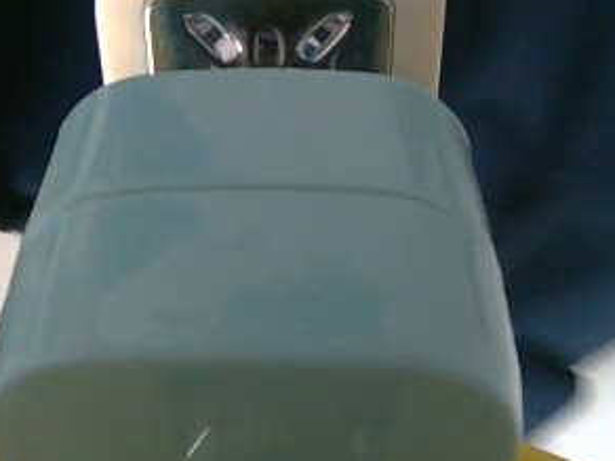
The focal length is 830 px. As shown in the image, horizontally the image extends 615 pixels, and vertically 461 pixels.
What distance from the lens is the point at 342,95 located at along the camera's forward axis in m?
0.072

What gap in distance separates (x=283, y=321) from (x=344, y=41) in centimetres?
4.9

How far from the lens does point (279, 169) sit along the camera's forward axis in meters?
0.065

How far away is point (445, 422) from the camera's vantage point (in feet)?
0.183

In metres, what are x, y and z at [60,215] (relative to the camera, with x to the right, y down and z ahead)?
(-0.020, -0.001, 0.064)

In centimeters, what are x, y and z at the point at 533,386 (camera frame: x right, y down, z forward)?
(6.8, 4.6, 25.7)

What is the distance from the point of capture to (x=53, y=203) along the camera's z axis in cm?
6.7

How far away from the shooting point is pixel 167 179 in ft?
0.213

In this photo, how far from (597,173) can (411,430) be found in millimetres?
200

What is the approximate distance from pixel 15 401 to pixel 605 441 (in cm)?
24.2

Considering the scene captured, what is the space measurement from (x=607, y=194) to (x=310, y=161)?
0.192 m

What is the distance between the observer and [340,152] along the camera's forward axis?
6.7 centimetres

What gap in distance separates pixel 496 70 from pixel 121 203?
201 millimetres

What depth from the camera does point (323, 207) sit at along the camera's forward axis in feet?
0.206

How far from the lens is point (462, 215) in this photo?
6.6cm

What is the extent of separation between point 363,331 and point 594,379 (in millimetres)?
228

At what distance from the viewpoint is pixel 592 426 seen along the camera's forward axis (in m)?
0.266

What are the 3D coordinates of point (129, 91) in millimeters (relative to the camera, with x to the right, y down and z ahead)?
(-16, -12, 72)
